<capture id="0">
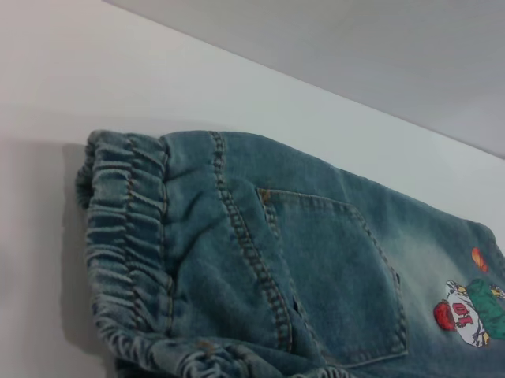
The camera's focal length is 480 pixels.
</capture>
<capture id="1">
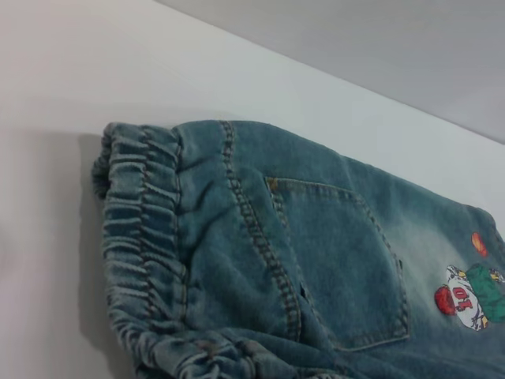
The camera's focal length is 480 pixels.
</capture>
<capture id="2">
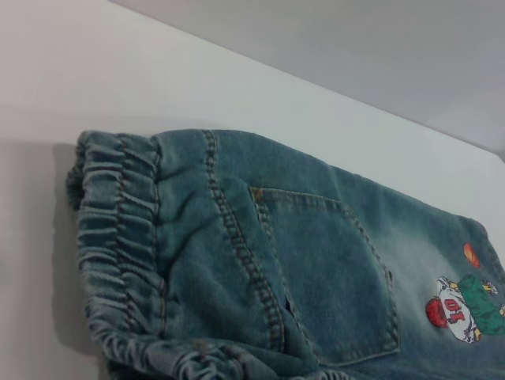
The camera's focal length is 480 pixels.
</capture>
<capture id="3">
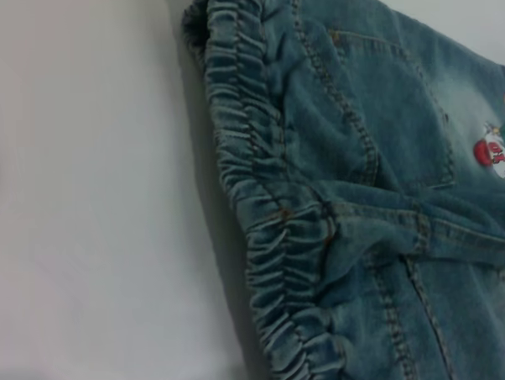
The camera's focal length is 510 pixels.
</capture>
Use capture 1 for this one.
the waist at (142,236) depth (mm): 240
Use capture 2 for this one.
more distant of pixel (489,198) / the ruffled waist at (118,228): pixel (489,198)
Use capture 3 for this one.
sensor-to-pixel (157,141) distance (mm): 250
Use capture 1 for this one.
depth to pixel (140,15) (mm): 335
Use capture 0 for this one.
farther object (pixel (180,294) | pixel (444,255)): pixel (444,255)
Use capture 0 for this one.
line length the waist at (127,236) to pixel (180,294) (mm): 39
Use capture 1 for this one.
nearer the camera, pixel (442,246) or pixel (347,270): pixel (347,270)
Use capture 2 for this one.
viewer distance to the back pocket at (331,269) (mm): 346
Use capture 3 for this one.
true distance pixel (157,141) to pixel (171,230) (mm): 45
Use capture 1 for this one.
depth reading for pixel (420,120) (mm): 600
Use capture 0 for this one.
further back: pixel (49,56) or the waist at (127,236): pixel (49,56)
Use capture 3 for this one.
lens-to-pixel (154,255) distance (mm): 232
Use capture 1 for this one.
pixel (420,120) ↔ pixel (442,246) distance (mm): 194
